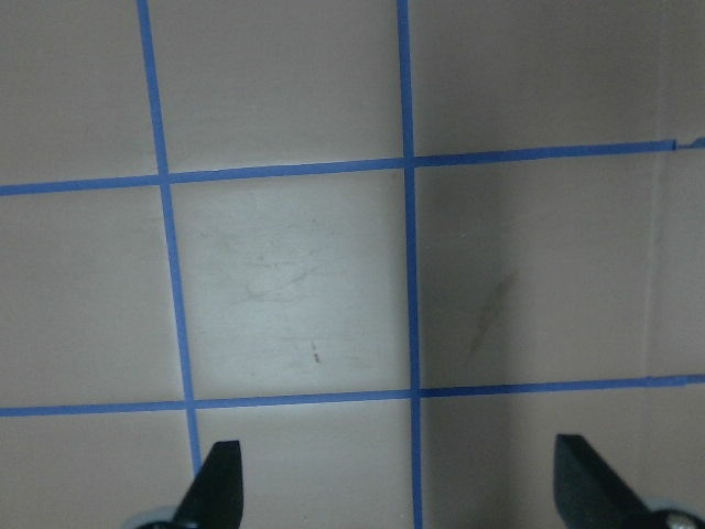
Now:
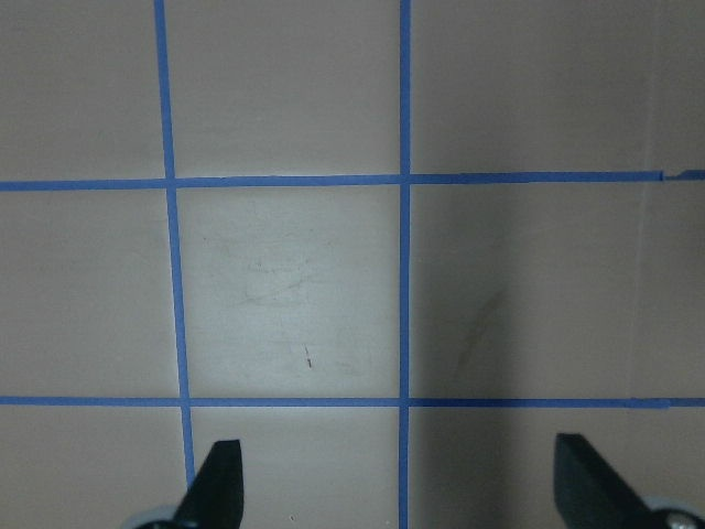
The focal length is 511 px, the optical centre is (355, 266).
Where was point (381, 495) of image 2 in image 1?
[397, 489]
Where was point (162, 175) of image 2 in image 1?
[155, 171]
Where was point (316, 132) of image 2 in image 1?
[313, 118]
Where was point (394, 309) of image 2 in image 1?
[402, 298]
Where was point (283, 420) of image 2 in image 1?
[293, 418]
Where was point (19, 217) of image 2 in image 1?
[6, 221]
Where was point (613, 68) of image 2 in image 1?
[618, 38]
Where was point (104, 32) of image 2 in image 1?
[85, 22]
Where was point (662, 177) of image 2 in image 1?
[675, 147]
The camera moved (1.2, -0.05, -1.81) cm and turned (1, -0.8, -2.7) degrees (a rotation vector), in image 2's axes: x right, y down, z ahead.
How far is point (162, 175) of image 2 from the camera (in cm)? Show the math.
Match in image 1: (155, 171)
Lens distortion: small
Without the rotation = (155, 171) rotated by (-1, 0.8, 2.7) degrees = (168, 172)
Parallax in x = 168 - 162 = 6 px, too small to triangulate
Depth ≈ 52.2 cm
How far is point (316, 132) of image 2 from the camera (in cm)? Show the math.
Match in image 1: (313, 118)
Lens distortion: small
Without the rotation = (313, 118) rotated by (-1, 0.8, 2.7) degrees = (327, 126)
Parallax in x = 327 - 316 = 11 px
Pixels from centre = 327 - 355 = -28 px
Depth = (focal length × move right - pixels from centre × move ahead) / parallax = (511 × 1.2 - (-28) × (-1.81)) / 11 = (613.2 - 50.68) / 11 = 562.52 / 11 = 51.1 cm
